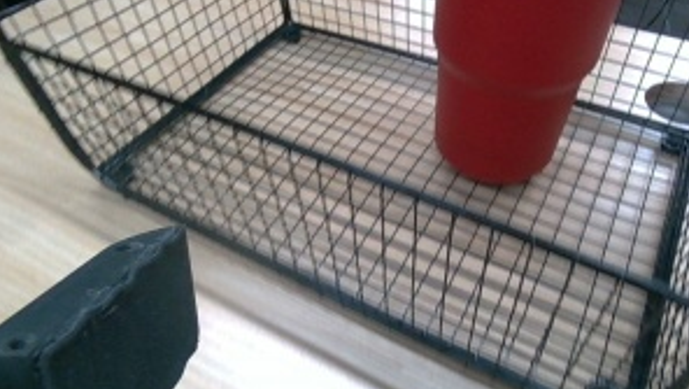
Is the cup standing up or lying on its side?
Standing upright

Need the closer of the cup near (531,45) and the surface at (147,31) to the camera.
the cup near (531,45)

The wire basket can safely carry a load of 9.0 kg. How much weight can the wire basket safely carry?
The wire basket can safely carry 9.0 kg.

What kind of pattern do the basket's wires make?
The wires cross each other to form a grid-like mesh.

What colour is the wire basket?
Black

